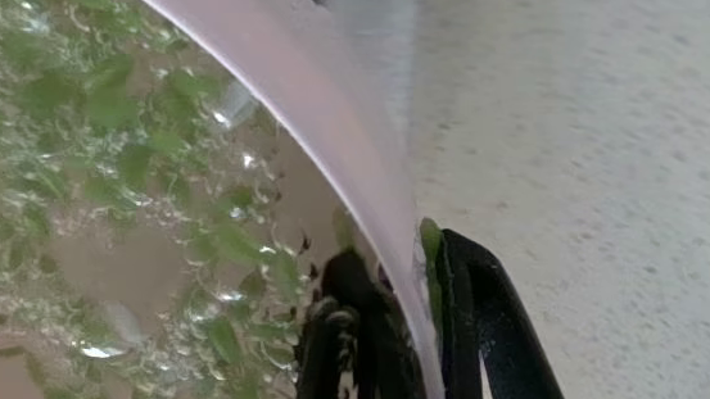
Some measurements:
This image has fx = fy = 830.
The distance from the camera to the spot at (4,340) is 15.4 cm.
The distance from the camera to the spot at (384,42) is 36.5 cm.
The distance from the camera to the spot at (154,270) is 14.6 cm.
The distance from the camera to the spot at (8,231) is 14.9 cm.
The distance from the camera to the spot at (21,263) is 15.1 cm.
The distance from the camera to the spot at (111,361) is 15.0 cm.
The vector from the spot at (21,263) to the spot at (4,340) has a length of 1.6 cm.
